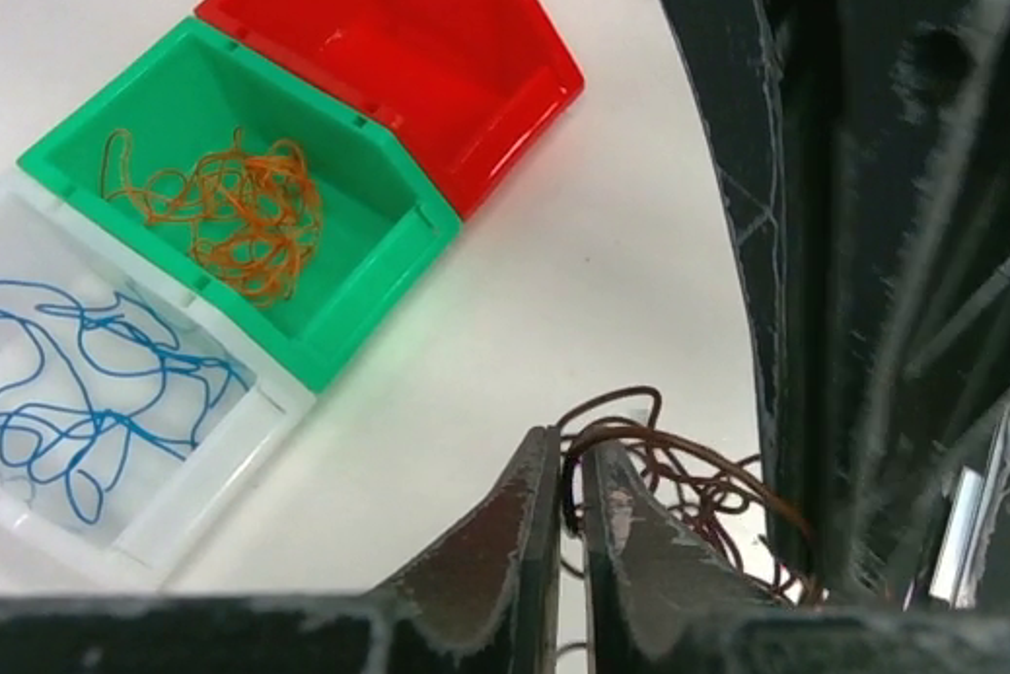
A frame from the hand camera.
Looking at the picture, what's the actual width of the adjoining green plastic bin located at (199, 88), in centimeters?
12 cm
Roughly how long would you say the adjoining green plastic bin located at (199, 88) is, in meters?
0.18 m
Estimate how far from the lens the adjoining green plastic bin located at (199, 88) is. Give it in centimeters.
47 cm
